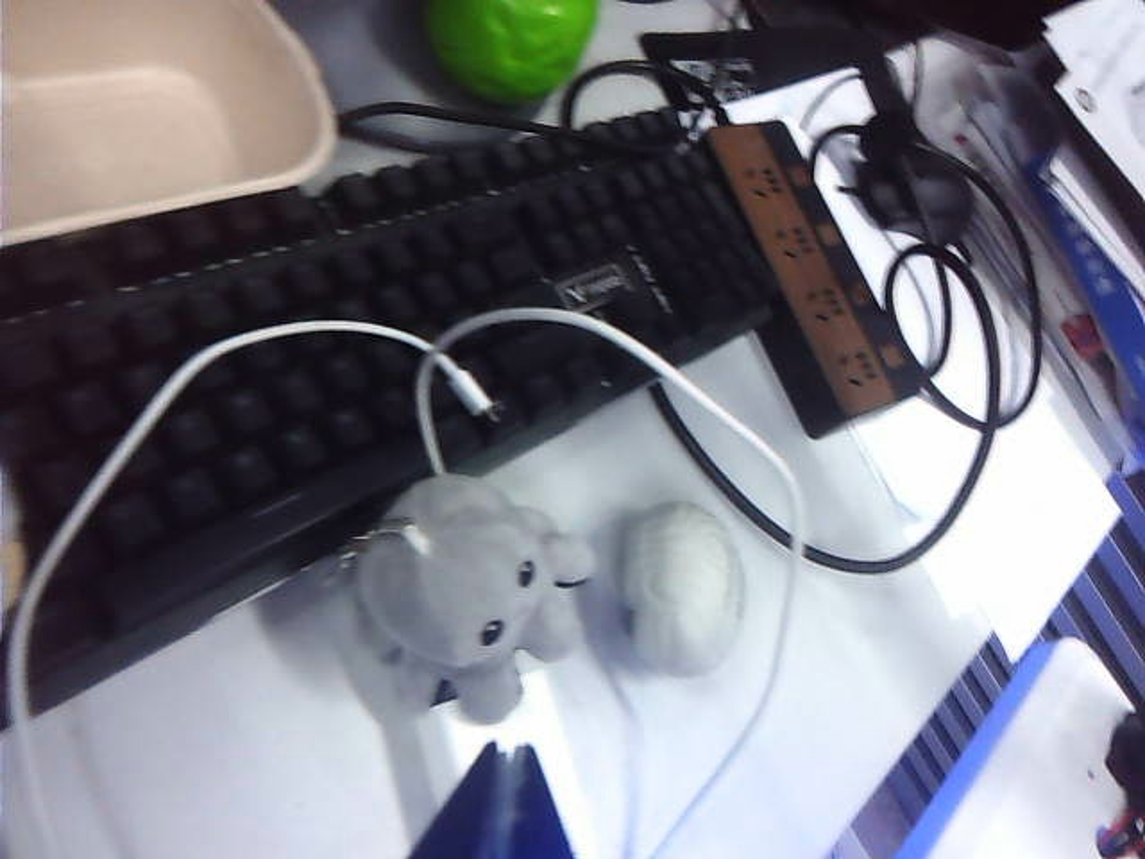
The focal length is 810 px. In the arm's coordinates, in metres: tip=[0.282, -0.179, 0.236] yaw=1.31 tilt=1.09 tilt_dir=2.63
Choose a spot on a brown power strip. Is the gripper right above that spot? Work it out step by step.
Brown power strip: at (814, 269)
Where the gripper would land: (263, 845)
Gap right in the picture ≈ 0.242 m
Gap up in the picture ≈ 0.313 m
Picture right, in the arm's axes = (cos(yaw), sin(yaw)) = (cos(1.31), sin(1.31)) = (0.258, 0.966)
Picture up, in the arm's axes = (-sin(yaw), cos(yaw)) = (-0.966, 0.258)
Move = gap right × picture right + gap up × picture up = 0.242 × (0.258, 0.966) + 0.313 × (-0.966, 0.258) = (-0.240, 0.315) m
New position = tip + move = (0.282, -0.179) + (-0.240, 0.315) = (0.042, 0.136) m
Distance to move = √((-0.240)² + 0.315²) = 0.396 m
Lined up (within 0.02 m)? 0.396 ≥ 0.02, so no
